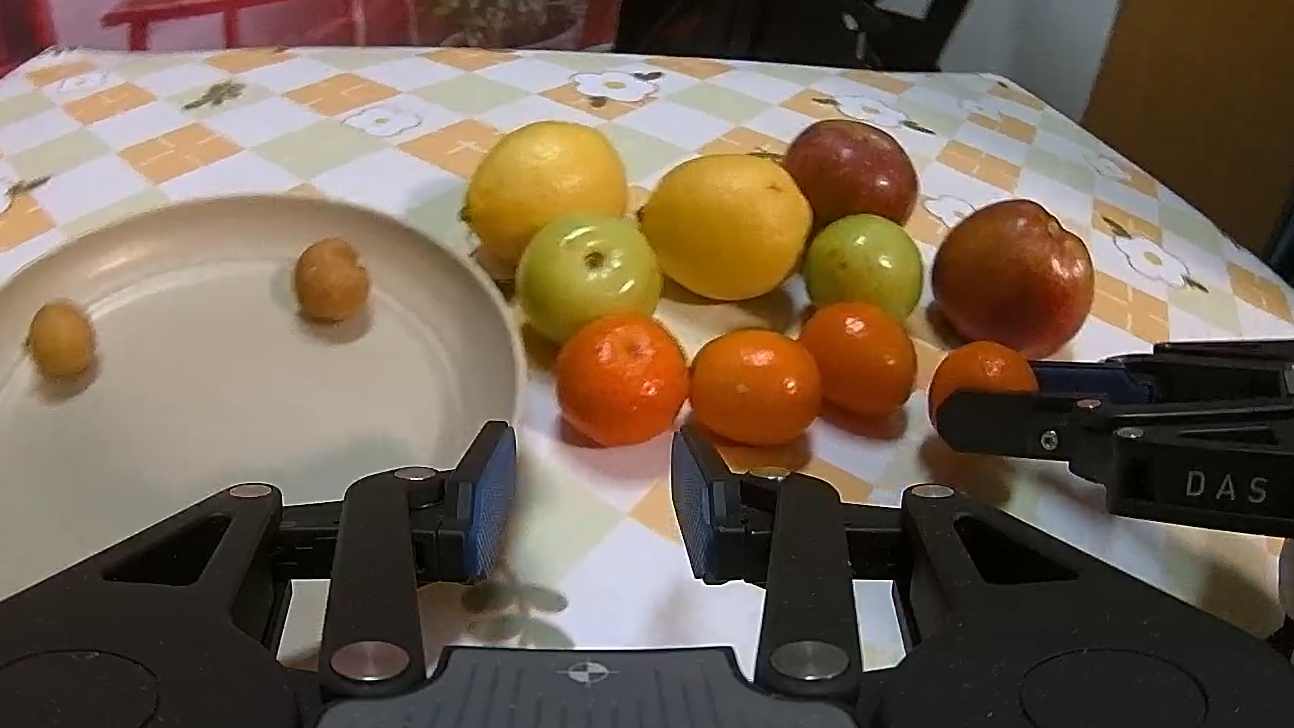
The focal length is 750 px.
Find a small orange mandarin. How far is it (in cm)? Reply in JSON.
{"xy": [618, 371], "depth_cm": 20.7}
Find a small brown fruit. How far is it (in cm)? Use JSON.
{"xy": [330, 276], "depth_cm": 23.6}
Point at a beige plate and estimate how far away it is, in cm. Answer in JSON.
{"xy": [213, 389], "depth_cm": 21.6}
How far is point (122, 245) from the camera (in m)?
0.246
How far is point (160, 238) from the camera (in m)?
0.254
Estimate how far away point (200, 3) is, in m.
0.765
